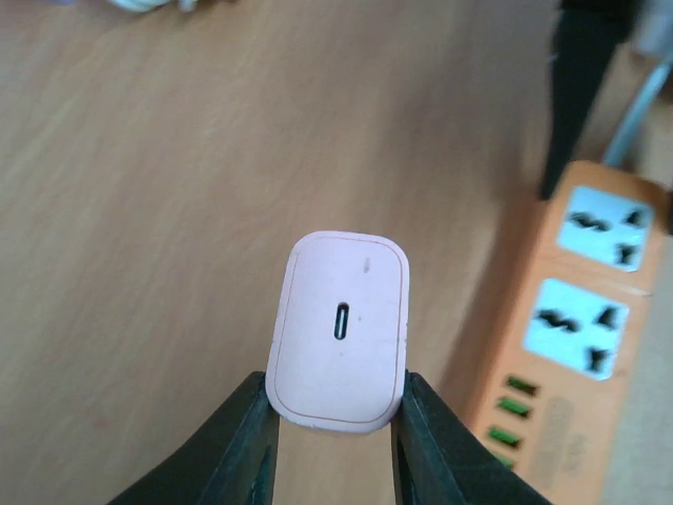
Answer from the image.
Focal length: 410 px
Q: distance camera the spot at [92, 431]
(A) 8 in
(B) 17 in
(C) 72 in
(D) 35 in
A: (A)
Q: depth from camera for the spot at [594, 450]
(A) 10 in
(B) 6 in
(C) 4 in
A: (B)
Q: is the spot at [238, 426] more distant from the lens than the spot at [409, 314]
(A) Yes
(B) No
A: (B)
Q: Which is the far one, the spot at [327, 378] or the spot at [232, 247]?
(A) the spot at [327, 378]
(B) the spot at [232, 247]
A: (B)
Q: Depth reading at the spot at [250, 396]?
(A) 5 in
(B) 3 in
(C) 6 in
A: (B)
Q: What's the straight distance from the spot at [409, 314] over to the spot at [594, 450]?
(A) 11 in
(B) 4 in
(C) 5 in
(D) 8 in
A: (B)
